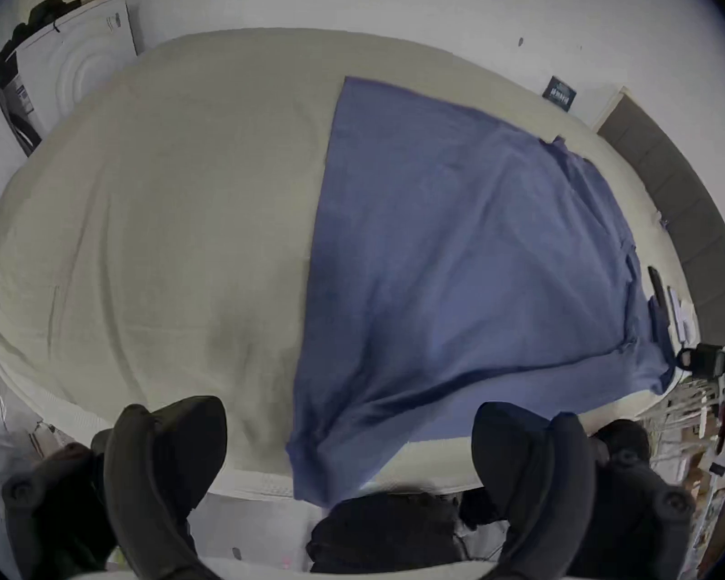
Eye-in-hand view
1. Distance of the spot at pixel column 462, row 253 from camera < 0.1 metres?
no
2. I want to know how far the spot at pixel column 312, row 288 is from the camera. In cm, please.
~20.0 centimetres
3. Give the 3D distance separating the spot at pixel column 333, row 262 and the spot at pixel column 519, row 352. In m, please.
~0.204 metres
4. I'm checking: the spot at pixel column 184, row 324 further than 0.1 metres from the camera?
yes
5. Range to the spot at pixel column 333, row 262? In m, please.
~0.210 metres
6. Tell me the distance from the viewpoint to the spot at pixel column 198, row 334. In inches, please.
~6.7 inches
